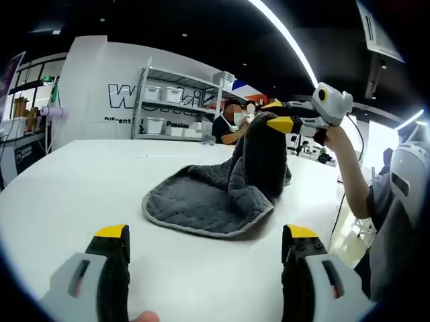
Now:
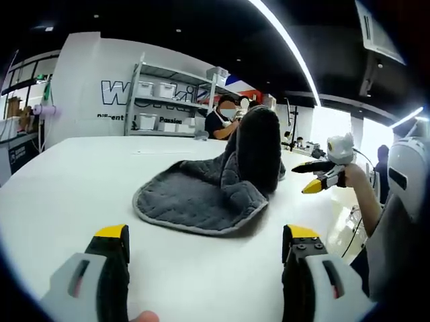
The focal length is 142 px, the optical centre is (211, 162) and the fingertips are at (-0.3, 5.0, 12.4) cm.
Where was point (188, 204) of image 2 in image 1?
[197, 208]
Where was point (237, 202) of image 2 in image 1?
[243, 206]
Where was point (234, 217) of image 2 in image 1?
[240, 220]
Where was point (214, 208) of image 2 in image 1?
[221, 212]
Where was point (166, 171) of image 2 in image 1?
[175, 175]
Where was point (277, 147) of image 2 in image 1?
[283, 152]
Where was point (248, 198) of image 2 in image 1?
[255, 202]
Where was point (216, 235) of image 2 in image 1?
[223, 238]
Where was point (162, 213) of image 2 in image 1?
[170, 216]
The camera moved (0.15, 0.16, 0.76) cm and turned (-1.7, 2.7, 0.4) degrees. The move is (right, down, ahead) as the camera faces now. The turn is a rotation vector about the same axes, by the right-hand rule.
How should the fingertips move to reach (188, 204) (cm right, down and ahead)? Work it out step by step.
Same point in image 1: (197, 208)
Lens distortion: small
Without the rotation = (197, 208) rotated by (1.7, -2.7, -0.4) degrees = (191, 204)
Disparity in x = 191 - 188 = 3 px, too small to triangulate
Depth by eye ≈ 20.8 cm
Right of the camera ≈ -3.5 cm
Down from the camera ≈ 6.5 cm
From the fingertips = (right, down, depth) - fingertips = (-3.5, 6.5, 20.8) - (-0.3, 5.0, 12.4) = (-3.2, 1.5, 8.4) cm
Would the fingertips close on that exact spot? no
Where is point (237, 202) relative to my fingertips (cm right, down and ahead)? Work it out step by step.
Same point in image 1: (243, 206)
Lens distortion: small
Without the rotation = (243, 206) rotated by (1.7, -2.7, -0.4) degrees = (236, 201)
Disparity in x = 236 - 237 = -1 px, too small to triangulate
Depth by eye ≈ 18.3 cm
Right of the camera ≈ 3.5 cm
Down from the camera ≈ 5.4 cm
From the fingertips = (right, down, depth) - fingertips = (3.5, 5.4, 18.3) - (-0.3, 5.0, 12.4) = (3.8, 0.4, 5.9) cm
Would the fingertips close on that exact spot? no
